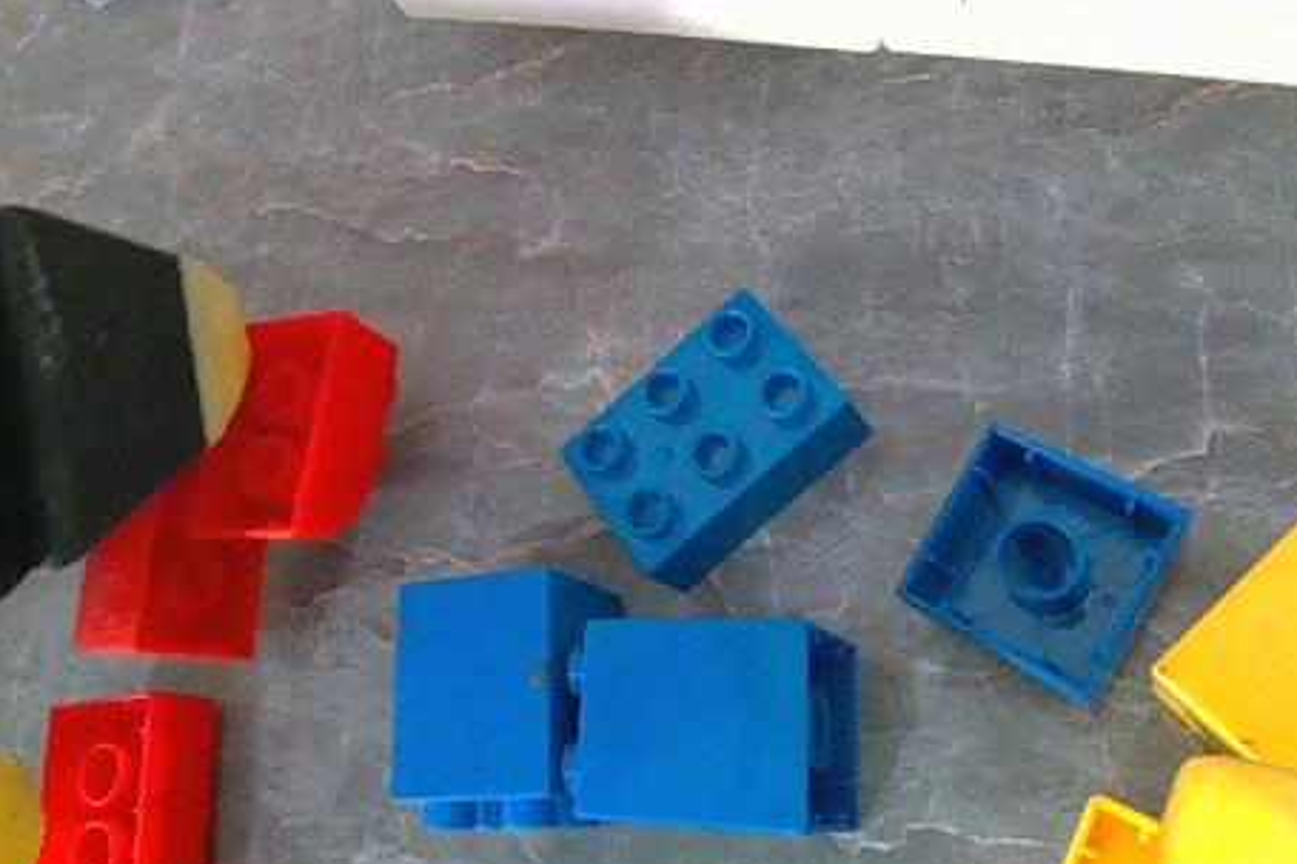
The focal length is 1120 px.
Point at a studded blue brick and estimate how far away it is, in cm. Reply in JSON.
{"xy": [716, 722], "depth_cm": 17.2}
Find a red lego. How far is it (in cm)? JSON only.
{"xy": [126, 771], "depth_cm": 23.4}
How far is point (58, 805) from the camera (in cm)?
23.9
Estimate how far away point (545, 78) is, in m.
0.274
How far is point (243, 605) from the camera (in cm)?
23.4
